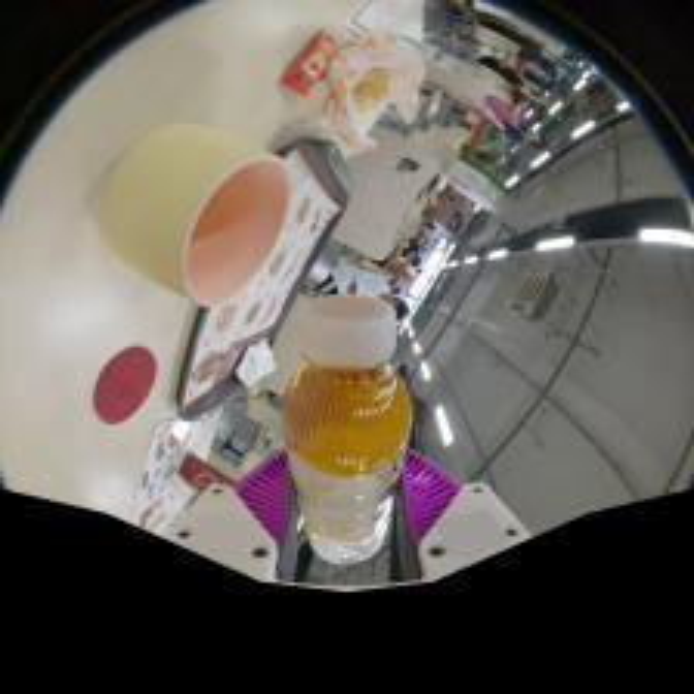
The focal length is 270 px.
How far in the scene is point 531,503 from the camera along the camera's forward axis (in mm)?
2434

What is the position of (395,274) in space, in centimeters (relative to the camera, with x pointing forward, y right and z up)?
(597.0, 108.5, 163.7)

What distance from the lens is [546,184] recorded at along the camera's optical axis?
4148mm

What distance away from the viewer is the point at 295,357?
78.6 cm

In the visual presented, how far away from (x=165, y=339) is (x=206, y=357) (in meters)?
0.10

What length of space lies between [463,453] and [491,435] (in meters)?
0.67

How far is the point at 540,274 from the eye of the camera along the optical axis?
3654 mm

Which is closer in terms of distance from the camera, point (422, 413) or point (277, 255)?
point (277, 255)

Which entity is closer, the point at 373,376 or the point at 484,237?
the point at 373,376

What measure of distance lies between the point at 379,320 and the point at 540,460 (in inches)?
159.31

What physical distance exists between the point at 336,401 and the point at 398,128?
343.0cm

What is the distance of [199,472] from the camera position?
428 mm

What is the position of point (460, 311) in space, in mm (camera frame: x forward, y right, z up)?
(7434, 3302, 1017)

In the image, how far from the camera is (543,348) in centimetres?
368.1

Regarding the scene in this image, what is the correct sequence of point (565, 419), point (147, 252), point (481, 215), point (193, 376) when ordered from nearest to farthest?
point (147, 252) < point (193, 376) < point (565, 419) < point (481, 215)

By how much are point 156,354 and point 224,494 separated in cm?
21.2

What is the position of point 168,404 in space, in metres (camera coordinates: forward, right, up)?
(0.298, -0.239, -0.078)

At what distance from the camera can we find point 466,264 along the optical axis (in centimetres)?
750.0

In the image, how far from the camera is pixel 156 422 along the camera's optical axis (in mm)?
281

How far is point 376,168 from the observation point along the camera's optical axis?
0.57 m

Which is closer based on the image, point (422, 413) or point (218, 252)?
point (218, 252)

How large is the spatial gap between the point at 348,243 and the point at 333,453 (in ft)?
2.12

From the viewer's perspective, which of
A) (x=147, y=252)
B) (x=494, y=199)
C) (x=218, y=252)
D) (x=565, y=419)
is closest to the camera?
(x=147, y=252)
